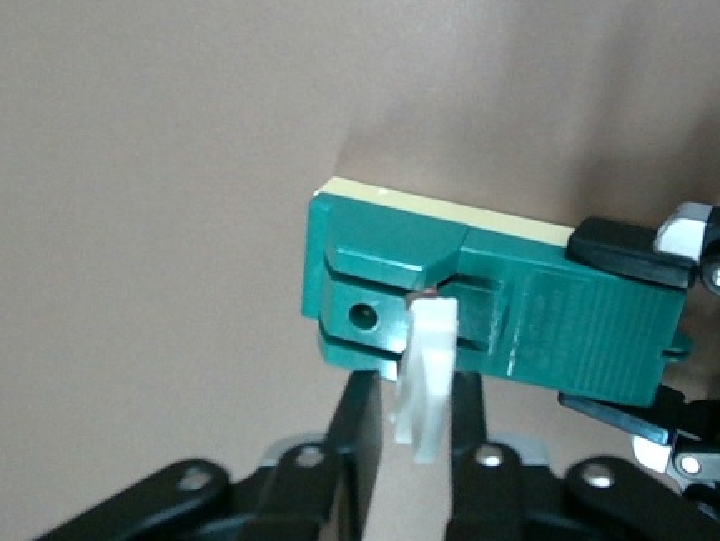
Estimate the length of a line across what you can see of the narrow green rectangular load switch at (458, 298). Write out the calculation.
Real size ≈ 12.1 cm
Endpoints: (304, 265), (688, 347)
Size in pixels = √((688 − 304)² + (347 − 265)²) = 393 px
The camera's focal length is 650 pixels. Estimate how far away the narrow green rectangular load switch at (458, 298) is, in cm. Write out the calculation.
Distance = focal length × real size ÷ size in pixels = 650 × 12.1 ÷ 393 = 20.0 cm
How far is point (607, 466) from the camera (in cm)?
11.1
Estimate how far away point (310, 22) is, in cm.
21.2
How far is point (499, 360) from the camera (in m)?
0.197
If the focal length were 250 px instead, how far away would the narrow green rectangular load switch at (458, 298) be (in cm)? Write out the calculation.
Distance = focal length × real size ÷ size in pixels = 250 × 12.1 ÷ 393 = 7.7 cm
